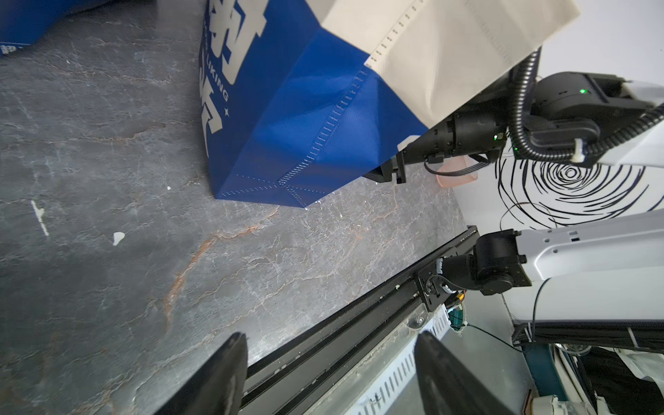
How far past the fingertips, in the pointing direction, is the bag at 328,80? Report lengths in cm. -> 7.6cm
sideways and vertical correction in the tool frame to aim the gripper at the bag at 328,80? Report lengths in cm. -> 0.1cm left; 9.0cm up
